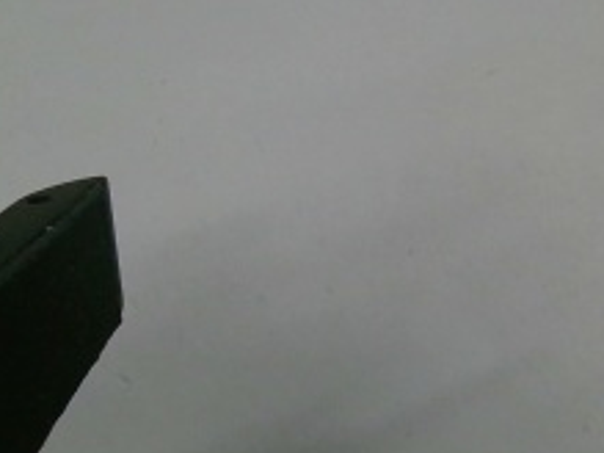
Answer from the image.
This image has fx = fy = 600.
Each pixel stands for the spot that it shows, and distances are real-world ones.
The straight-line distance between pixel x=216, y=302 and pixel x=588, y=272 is 10cm.
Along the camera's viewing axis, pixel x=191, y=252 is 15cm out.
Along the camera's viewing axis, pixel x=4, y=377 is 7cm out.
